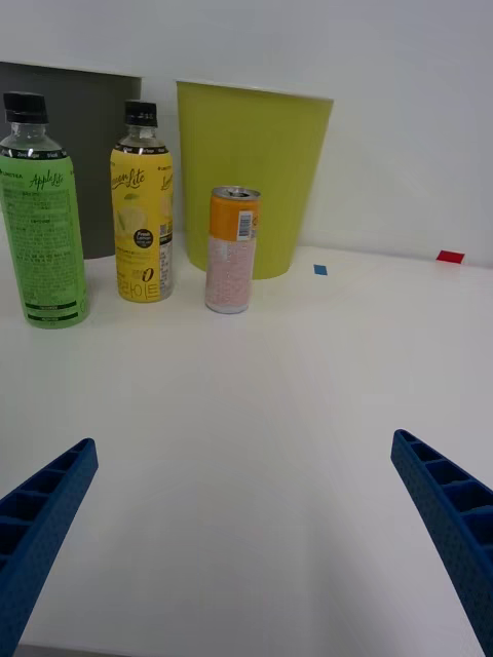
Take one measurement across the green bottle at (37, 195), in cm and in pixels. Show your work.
Actual size ≈ 20.7 cm
Edges: (26, 92), (53, 328)
Size in the image = √((53 − 26)² + (328 − 92)²) = 238 px
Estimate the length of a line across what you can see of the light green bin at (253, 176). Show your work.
Actual size ≈ 17.2 cm
Edges: (181, 174), (310, 191)
Size in the image = √((310 − 181)² + (191 − 174)²) = 130 px
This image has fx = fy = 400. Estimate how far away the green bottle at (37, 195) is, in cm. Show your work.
Distance = focal length × actual size / size in the image = 400 × 20.7 / 238 = 34.8 cm
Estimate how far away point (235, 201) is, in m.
0.40
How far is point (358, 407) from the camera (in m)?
0.35
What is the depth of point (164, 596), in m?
0.21
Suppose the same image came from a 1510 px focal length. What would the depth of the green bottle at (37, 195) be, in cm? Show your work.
Distance = focal length × actual size / size in the image = 1510 × 20.7 / 238 = 131.3 cm
